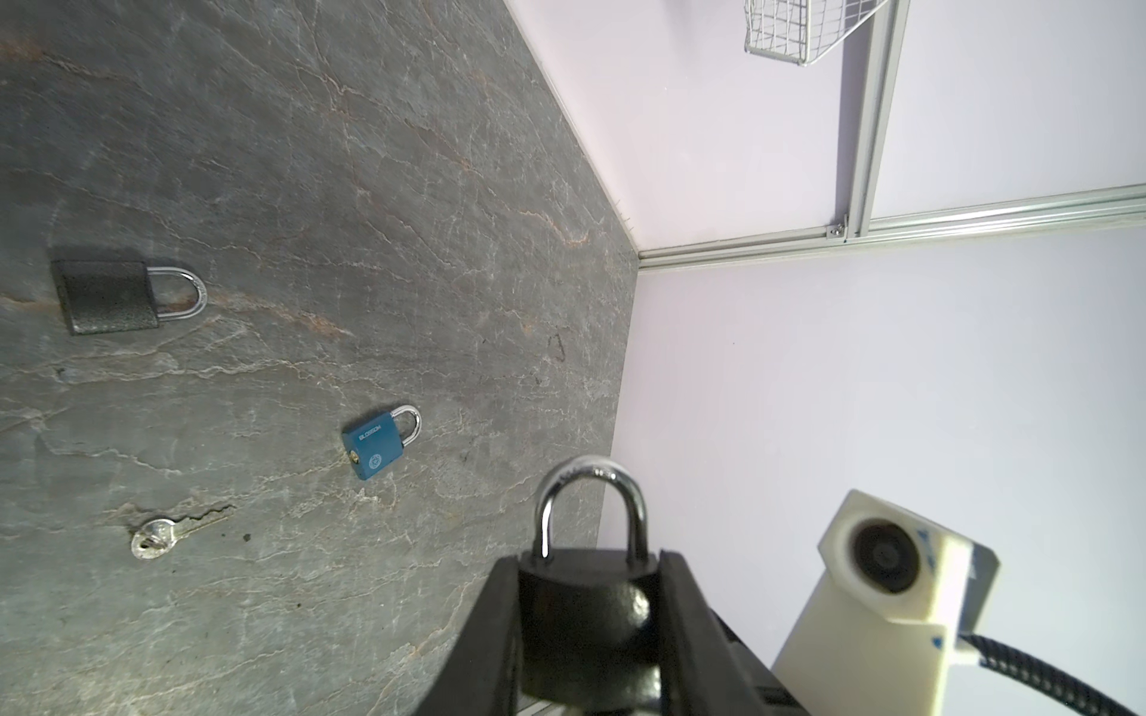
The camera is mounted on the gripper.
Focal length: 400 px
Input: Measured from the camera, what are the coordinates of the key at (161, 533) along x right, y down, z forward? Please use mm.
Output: -219, 88, 210
